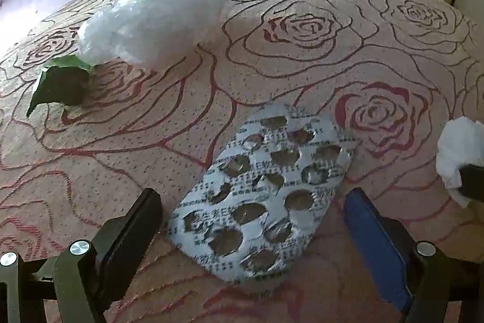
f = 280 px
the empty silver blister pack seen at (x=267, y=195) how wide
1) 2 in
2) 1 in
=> 1)
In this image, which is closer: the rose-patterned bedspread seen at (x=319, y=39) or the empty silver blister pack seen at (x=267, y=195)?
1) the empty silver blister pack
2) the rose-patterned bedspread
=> 1)
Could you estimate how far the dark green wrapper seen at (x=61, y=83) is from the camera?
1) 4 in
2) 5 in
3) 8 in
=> 2)
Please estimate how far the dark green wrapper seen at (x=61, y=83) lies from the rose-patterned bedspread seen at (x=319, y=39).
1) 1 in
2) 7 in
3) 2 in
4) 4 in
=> 2)
